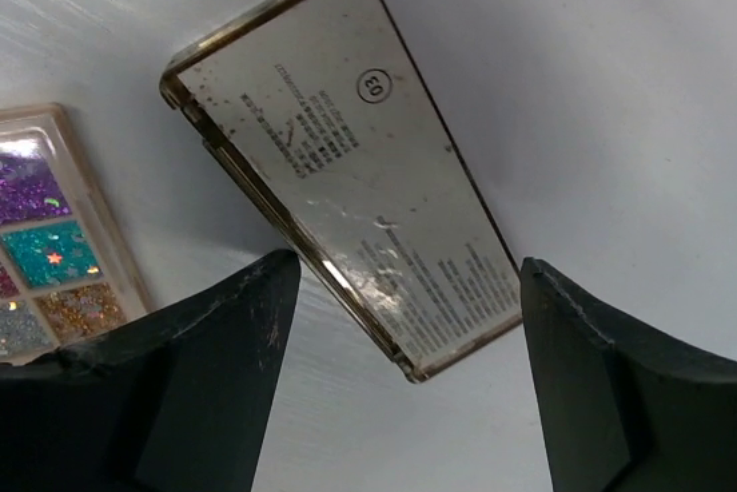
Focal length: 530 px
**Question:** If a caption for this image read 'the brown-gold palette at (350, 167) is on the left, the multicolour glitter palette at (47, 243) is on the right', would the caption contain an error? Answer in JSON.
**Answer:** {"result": "yes"}

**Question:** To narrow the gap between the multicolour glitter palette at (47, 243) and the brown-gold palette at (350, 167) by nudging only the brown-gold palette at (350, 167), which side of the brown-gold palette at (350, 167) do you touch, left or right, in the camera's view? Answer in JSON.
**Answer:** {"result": "right"}

